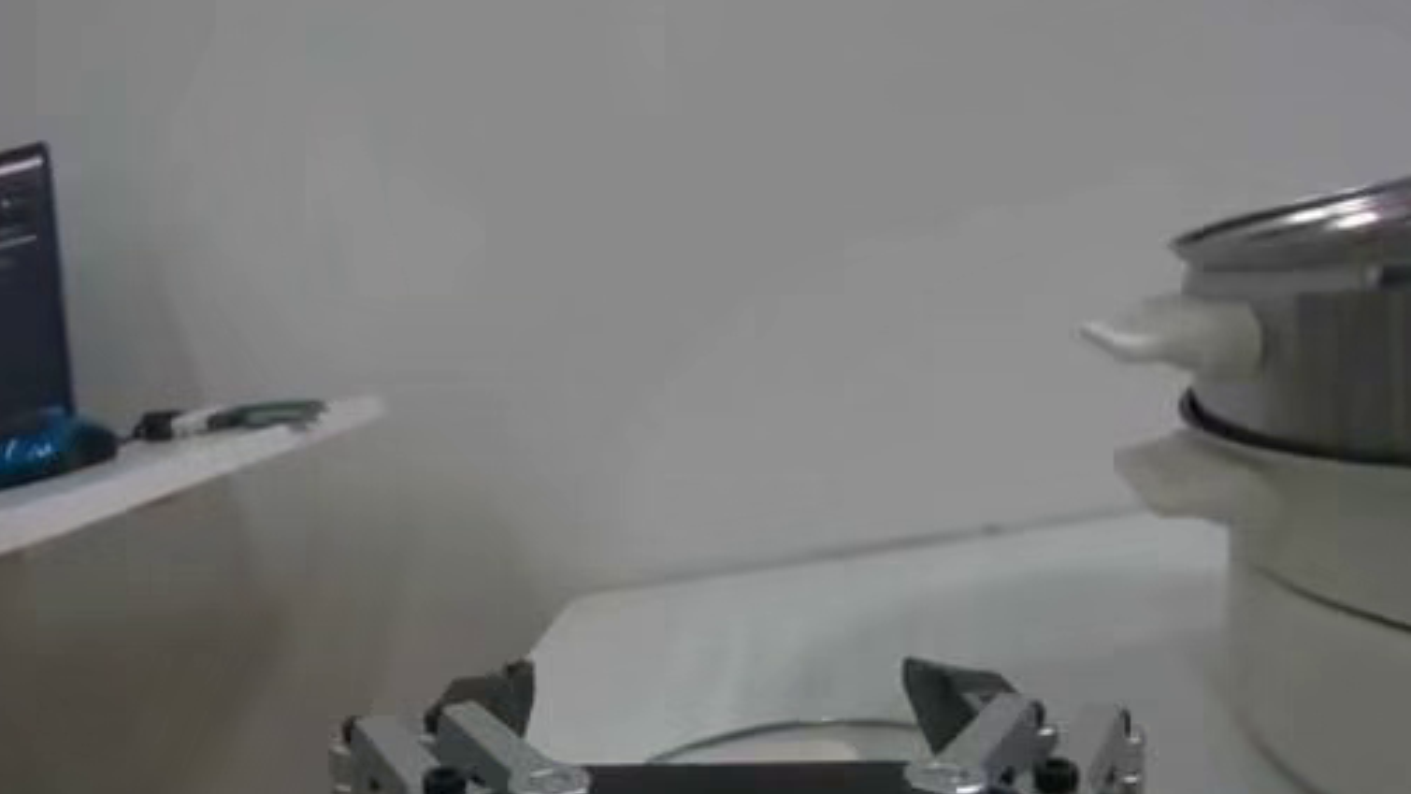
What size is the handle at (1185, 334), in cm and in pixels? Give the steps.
Physical size ≈ 6.7 cm
Edges: (1090, 322), (1260, 345)
Apparent size = √((1260 − 1090)² + (345 − 322)²) = 172 px
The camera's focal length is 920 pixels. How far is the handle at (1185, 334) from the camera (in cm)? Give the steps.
Depth = focal length × physical size ÷ apparent size = 920 × 6.7 ÷ 172 = 35.8 cm
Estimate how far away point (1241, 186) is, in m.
0.654
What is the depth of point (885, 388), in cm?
73.1
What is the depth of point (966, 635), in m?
0.569
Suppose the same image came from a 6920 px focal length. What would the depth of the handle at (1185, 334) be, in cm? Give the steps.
Depth = focal length × physical size ÷ apparent size = 6920 × 6.7 ÷ 172 = 269.6 cm
